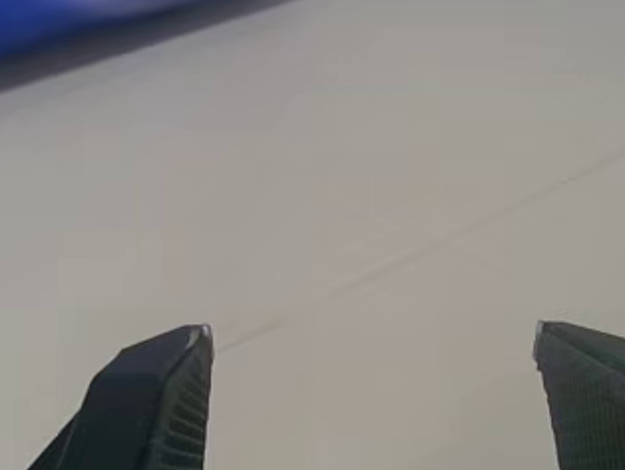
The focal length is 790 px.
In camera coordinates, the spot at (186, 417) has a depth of 8.0 cm.
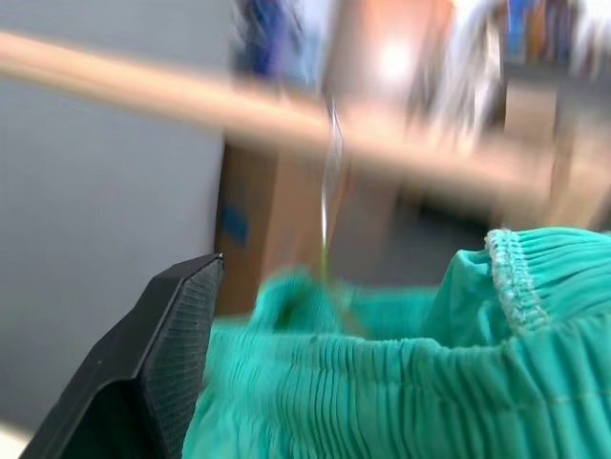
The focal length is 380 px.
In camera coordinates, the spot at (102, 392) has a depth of 5.9 cm.
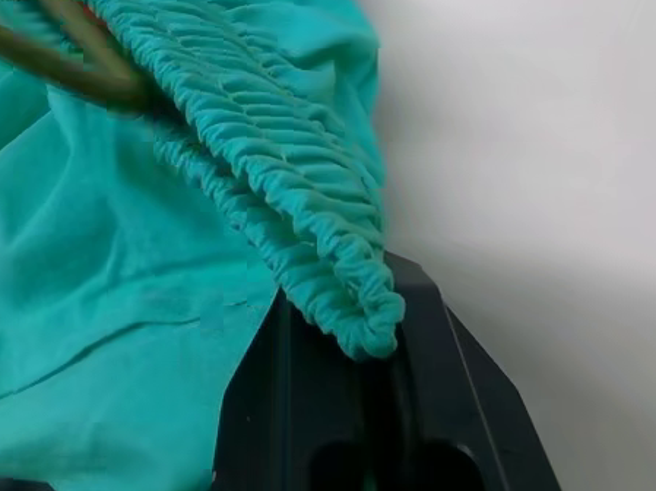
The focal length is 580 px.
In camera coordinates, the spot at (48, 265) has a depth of 11.8 cm.
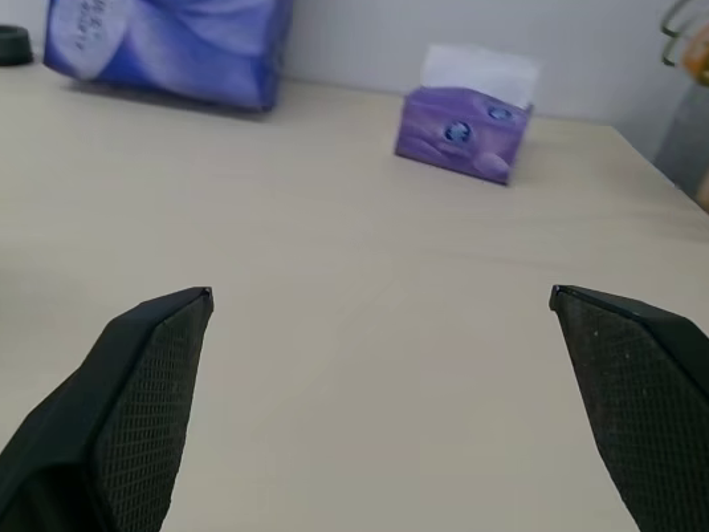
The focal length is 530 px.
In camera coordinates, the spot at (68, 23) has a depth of 50.7 cm.
